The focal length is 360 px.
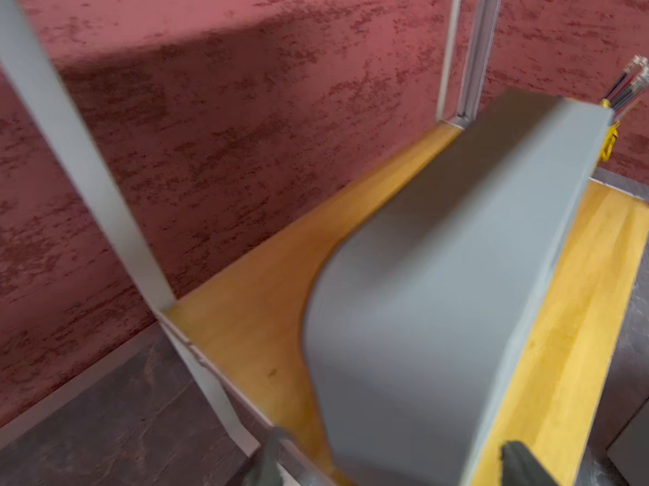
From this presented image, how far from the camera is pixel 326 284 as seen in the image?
8.0 centimetres

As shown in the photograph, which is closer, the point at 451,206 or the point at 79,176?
the point at 451,206

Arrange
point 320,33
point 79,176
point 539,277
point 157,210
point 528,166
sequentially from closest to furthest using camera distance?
point 539,277, point 528,166, point 79,176, point 157,210, point 320,33

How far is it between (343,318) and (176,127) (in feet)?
1.087

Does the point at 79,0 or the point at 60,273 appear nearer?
the point at 79,0

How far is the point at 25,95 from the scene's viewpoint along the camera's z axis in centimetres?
13.7

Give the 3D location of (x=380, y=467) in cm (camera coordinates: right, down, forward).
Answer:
(1.6, 5.8, 9.6)

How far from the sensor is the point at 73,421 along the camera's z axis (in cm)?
33.8

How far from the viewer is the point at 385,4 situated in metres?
0.481

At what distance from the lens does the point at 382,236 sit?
0.082 meters

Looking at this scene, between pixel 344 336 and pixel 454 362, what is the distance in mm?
23

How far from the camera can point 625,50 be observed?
0.532 metres

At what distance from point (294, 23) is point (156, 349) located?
0.338 meters

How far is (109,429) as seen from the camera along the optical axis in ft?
1.079

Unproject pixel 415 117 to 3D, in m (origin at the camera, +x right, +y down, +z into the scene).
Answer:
(0.176, -0.220, 0.663)

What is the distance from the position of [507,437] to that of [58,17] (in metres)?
0.351

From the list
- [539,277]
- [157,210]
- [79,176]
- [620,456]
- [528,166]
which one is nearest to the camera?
[539,277]

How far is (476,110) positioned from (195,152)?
0.633 meters

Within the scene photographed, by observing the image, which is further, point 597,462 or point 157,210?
point 157,210

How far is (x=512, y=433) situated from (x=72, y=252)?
35.5 cm

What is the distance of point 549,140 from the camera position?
108mm

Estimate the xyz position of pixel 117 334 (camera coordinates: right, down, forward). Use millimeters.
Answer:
(-202, 88, 405)

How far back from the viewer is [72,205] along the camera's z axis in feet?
1.070
